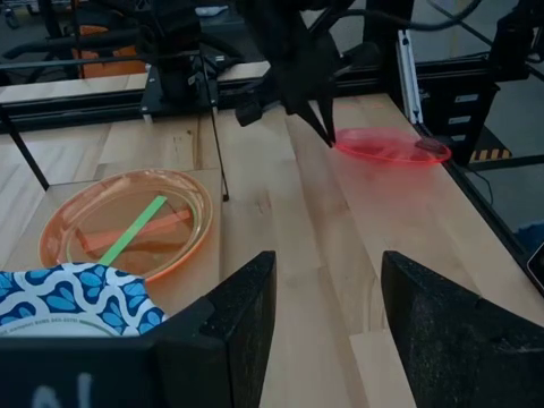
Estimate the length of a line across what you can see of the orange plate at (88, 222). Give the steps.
Real size ≈ 15.4 cm
Edge pixels: (56, 211), (207, 231)
Size in pixels = √((207 - 56)² + (231 - 211)²) = 152 px
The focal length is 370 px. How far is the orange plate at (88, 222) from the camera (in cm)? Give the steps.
Depth = focal length · real size / size in pixels = 370 · 15.4 / 152 = 37.5 cm
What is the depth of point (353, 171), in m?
0.499
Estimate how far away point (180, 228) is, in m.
0.358
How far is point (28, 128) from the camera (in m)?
0.591
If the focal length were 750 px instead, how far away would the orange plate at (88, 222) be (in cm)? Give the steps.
Depth = focal length · real size / size in pixels = 750 · 15.4 / 152 = 76.0 cm
